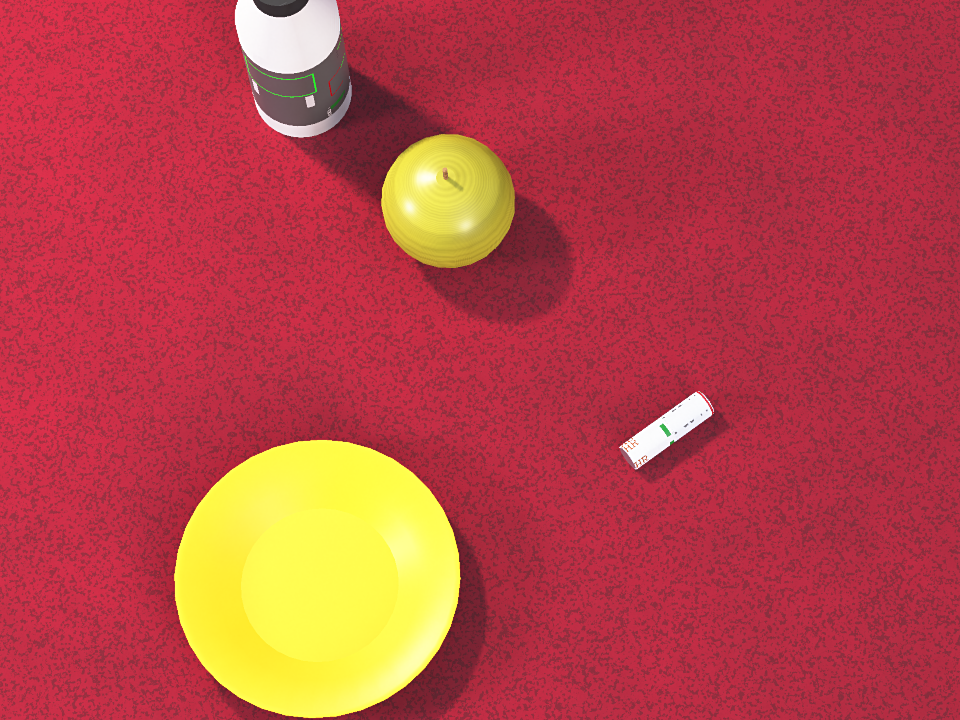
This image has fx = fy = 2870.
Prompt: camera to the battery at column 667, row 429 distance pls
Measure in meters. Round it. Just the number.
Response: 1.4

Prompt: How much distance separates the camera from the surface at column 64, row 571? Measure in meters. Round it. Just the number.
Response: 1.4

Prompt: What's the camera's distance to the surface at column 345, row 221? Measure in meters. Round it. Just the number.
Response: 1.5

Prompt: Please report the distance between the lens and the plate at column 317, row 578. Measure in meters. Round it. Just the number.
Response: 1.4

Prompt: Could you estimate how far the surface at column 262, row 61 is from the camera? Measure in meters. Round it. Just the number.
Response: 1.4

